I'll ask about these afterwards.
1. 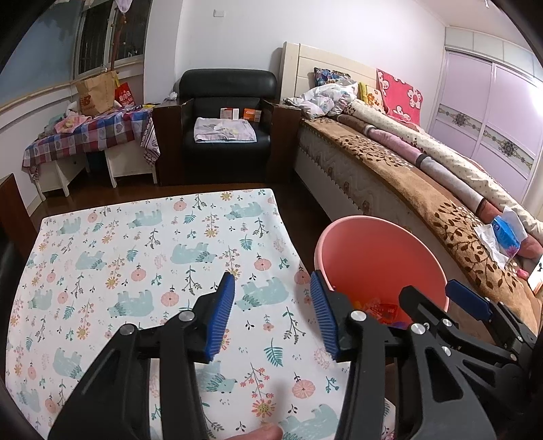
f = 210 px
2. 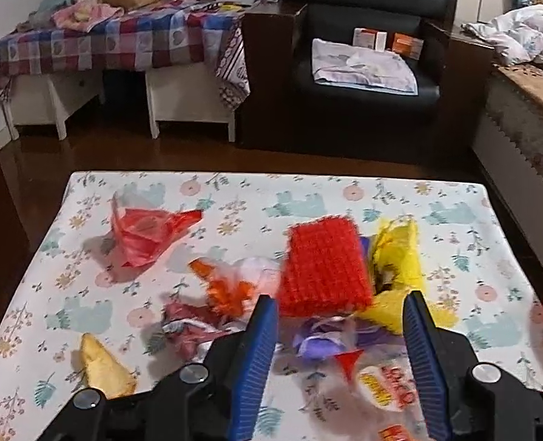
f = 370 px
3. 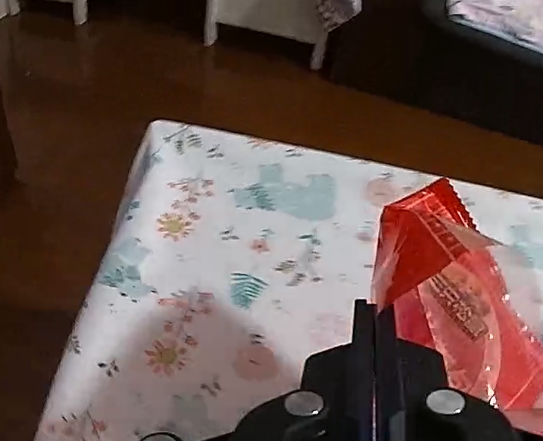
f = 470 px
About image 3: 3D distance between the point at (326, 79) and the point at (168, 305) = 119.0 cm
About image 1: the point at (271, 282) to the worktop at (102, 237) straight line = 28.9 cm
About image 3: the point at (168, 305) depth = 24.3 cm
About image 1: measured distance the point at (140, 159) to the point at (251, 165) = 76.1 cm
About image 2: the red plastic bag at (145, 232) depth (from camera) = 33.5 cm
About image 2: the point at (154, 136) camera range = 153.6 cm
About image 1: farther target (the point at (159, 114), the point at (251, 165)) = The point at (251, 165)
